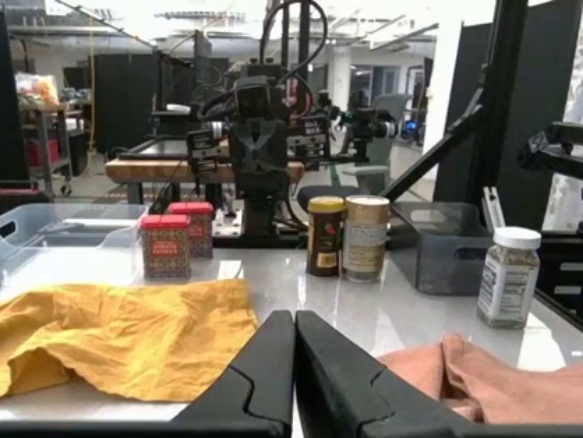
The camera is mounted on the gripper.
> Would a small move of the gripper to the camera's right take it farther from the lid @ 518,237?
no
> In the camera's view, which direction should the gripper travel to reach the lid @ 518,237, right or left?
right
